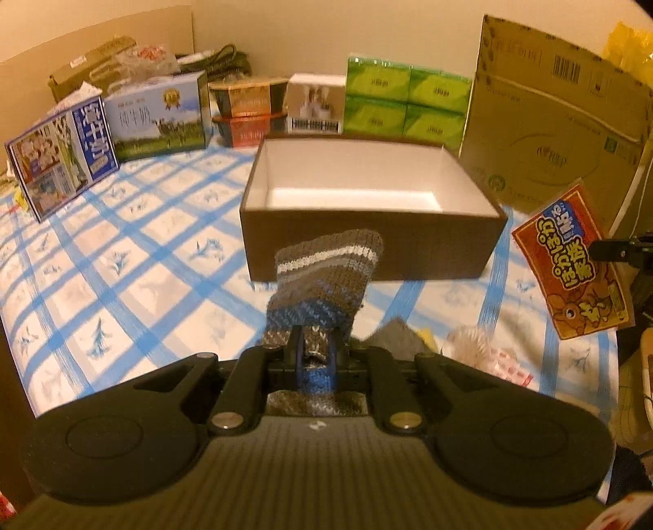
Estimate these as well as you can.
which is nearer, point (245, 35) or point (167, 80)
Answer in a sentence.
Of point (245, 35) and point (167, 80), the one in front from the camera's view is point (167, 80).
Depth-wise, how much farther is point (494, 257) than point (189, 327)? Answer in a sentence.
The distance from the camera to point (494, 257) minus the distance to point (189, 327) comes out to 10.9 cm.
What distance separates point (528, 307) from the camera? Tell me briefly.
The camera is separated from point (528, 307) by 37.8 cm.
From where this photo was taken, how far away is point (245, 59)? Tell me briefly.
Point (245, 59) is at a depth of 124.0 cm.
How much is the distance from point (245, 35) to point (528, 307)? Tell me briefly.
Going straight from point (245, 35) to point (528, 307) covers 159.4 cm.
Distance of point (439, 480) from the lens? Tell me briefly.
In camera coordinates, point (439, 480) has a depth of 4.0 cm.
